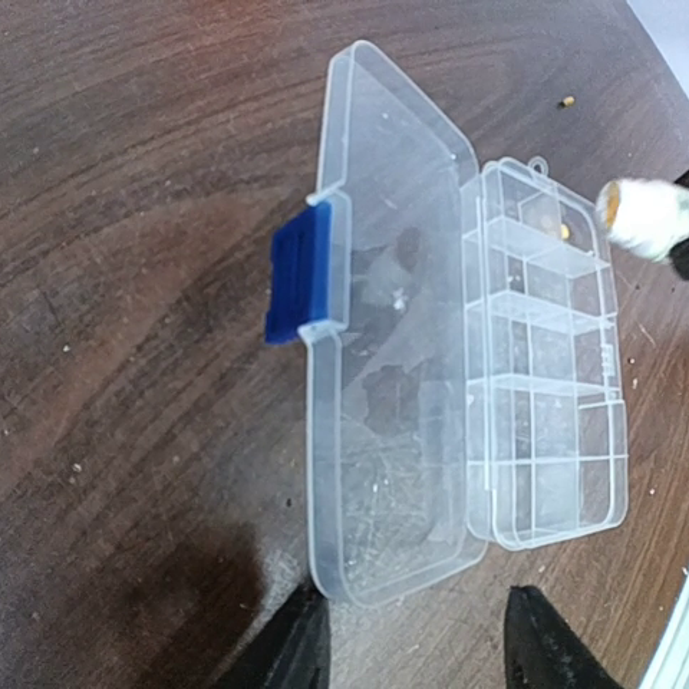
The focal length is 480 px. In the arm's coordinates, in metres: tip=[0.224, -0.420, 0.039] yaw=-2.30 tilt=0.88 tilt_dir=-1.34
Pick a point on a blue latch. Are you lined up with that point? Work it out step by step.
Blue latch: at (300, 254)
Going straight down, the gripper lands at: (364, 589)
Offset right in the image ≈ -0.033 m
Offset up in the image ≈ 0.068 m
Image right, in the arm's axes = (cos(yaw), sin(yaw)) = (cos(-2.30), sin(-2.30)) = (-0.666, -0.746)
Image up, in the arm's axes = (-sin(yaw), cos(yaw)) = (0.746, -0.666)
Move = offset right × image right + offset up × image up = -0.033 × (-0.666, -0.746) + 0.068 × (0.746, -0.666) = (0.073, -0.021) m
Target = tip + move = (0.224, -0.420) + (0.073, -0.021) = (0.297, -0.441) m
Distance to move = √(0.073² + (-0.021)²) = 0.076 m
Lined up (within 0.02 m)? 0.076 ≥ 0.02, so no
